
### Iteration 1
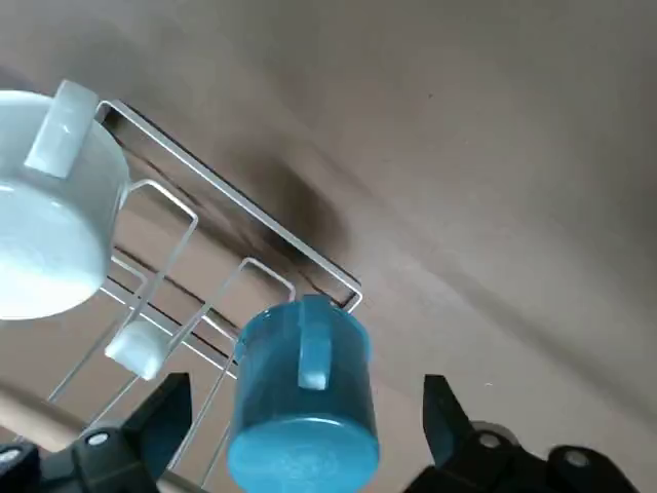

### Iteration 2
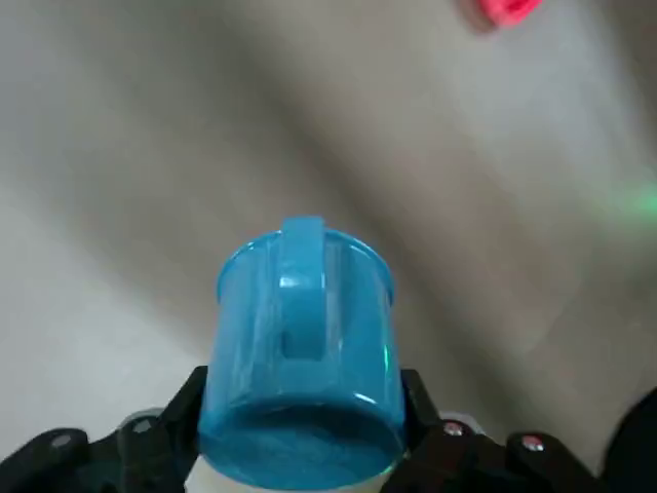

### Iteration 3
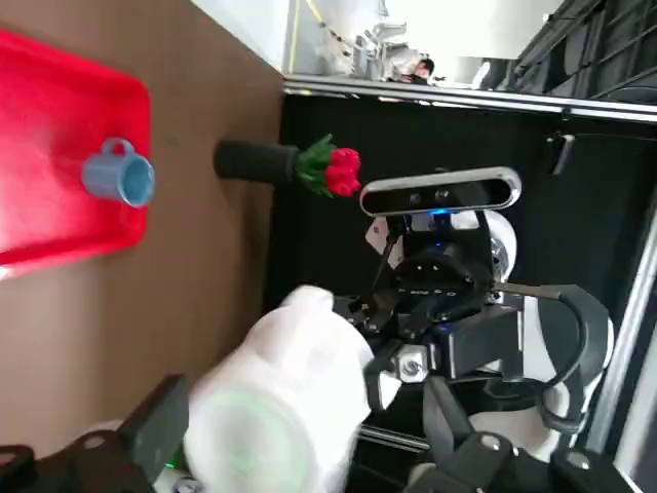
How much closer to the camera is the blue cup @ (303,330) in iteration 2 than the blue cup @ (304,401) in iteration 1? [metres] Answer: 0.05 m
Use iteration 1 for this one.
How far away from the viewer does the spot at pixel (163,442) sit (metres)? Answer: Around 0.12 m
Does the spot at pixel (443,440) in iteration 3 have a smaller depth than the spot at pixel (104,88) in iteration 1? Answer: Yes
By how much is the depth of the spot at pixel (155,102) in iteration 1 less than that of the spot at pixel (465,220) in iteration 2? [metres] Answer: 0.30 m
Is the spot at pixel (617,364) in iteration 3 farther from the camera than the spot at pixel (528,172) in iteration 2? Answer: Yes
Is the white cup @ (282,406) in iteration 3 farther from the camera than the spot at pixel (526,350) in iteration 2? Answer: No
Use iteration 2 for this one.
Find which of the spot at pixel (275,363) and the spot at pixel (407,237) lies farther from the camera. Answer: The spot at pixel (407,237)
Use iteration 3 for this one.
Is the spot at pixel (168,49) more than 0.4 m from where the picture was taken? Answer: Yes
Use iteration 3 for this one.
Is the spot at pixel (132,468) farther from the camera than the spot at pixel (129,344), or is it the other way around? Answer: The spot at pixel (129,344)
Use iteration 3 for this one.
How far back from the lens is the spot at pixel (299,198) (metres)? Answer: Around 1.37 m
